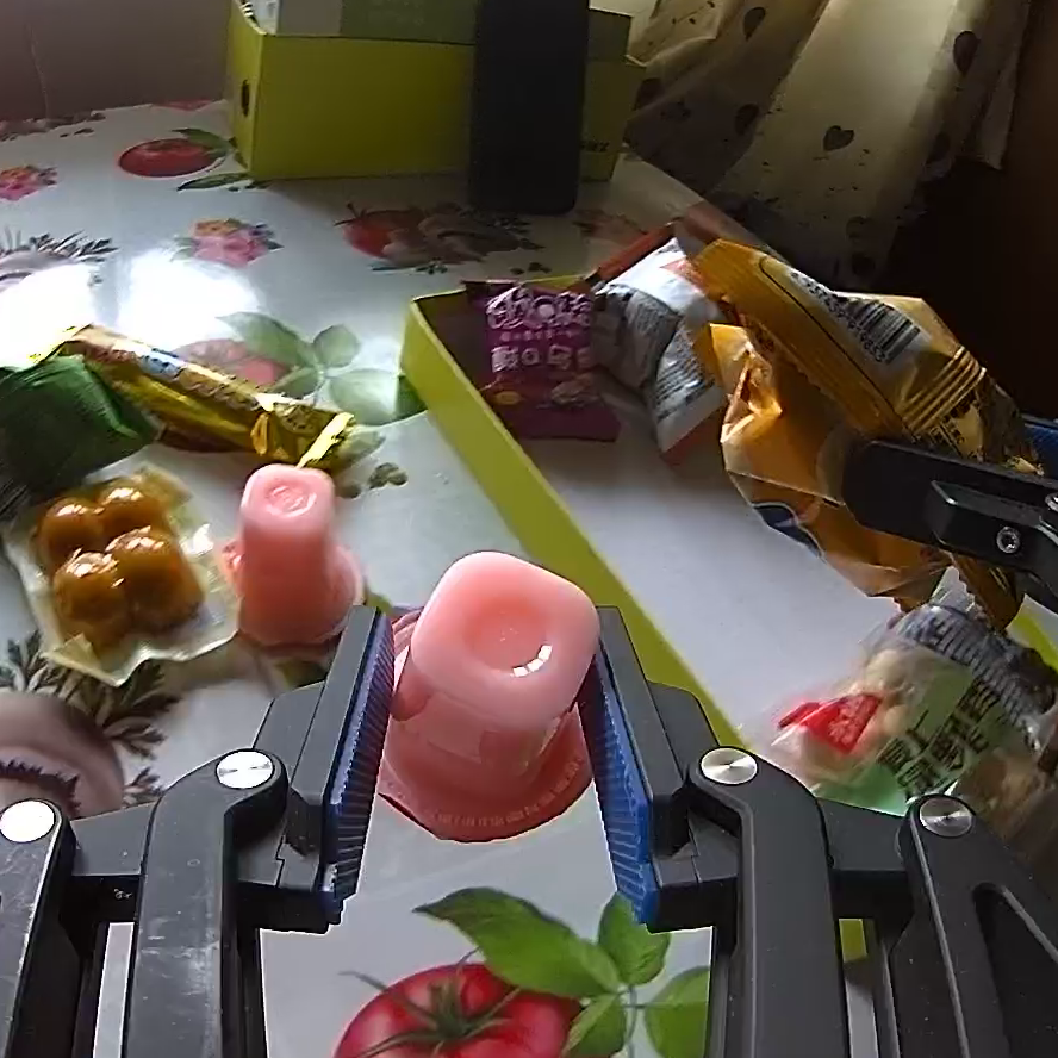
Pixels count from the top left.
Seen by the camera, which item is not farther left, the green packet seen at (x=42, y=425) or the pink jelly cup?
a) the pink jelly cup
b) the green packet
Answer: a) the pink jelly cup
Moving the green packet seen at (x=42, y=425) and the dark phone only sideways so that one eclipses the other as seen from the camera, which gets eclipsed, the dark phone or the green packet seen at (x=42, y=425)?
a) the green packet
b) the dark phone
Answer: b) the dark phone
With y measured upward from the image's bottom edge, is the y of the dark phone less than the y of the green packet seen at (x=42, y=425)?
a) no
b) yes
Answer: a) no
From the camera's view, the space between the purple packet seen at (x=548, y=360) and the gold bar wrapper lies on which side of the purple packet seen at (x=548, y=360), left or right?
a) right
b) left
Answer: b) left
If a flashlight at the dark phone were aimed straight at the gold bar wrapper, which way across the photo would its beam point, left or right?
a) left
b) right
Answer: a) left
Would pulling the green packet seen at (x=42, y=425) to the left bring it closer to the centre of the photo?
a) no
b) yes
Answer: a) no
